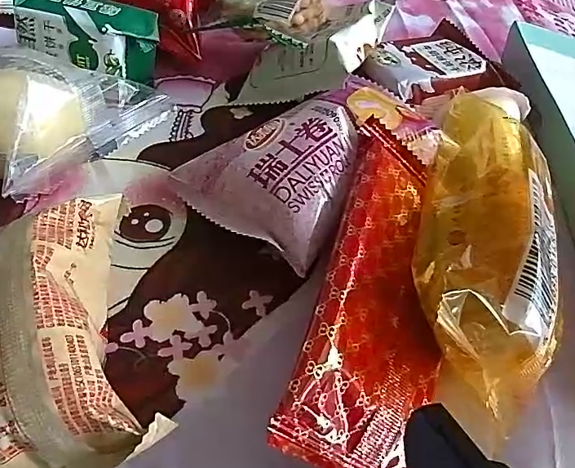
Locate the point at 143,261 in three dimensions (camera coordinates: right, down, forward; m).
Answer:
(-0.051, 0.010, 0.172)

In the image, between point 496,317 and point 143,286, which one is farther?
point 143,286

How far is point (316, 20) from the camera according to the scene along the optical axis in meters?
0.218

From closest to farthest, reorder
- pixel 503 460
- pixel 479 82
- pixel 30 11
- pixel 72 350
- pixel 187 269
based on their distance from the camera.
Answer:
pixel 72 350, pixel 503 460, pixel 187 269, pixel 30 11, pixel 479 82

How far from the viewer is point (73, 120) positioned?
0.173 m

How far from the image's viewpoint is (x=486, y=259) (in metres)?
0.130

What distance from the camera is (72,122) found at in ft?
0.565

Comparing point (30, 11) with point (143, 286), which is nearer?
point (143, 286)

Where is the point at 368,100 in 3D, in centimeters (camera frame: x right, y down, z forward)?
(3.2, -5.1, 18.8)

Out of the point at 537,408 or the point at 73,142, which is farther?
the point at 73,142

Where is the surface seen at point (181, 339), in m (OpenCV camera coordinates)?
(-0.034, 0.034, 0.156)

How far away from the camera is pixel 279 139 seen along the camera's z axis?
17.2cm

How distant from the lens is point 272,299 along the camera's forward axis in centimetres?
16.9

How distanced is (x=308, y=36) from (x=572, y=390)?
0.588ft

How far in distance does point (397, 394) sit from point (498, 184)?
0.227ft

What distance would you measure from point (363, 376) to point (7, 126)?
0.477ft

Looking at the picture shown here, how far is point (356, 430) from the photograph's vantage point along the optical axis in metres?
0.125

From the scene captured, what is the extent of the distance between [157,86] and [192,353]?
0.142 metres

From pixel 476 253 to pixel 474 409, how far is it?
0.184 ft

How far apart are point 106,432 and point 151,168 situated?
0.408 ft

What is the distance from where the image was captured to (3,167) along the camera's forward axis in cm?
17.1

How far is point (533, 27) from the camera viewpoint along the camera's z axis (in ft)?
0.876

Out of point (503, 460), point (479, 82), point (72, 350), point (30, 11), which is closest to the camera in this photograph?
point (72, 350)
